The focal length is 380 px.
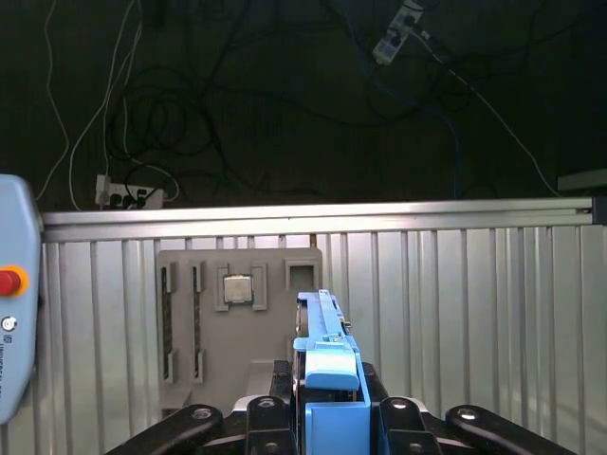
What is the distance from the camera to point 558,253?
498 millimetres

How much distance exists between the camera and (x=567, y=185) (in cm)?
132.0

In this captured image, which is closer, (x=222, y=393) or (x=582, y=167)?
(x=222, y=393)

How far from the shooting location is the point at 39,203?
1.27 m

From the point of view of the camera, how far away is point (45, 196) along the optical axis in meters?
1.27

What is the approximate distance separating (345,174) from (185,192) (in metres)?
0.56

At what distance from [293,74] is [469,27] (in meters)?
0.65

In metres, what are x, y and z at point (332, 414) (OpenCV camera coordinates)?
(0.009, 0.057, 0.117)

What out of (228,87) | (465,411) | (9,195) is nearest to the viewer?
(465,411)

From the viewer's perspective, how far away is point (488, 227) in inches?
19.34

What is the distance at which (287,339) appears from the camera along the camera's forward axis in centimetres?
46.8

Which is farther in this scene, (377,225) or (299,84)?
(299,84)

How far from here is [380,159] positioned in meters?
1.32

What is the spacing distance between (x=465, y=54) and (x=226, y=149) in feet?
2.98

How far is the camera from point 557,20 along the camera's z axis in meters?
1.33

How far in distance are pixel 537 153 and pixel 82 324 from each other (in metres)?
1.48

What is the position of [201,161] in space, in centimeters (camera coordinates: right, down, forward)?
(-35.2, -24.5, 129.1)
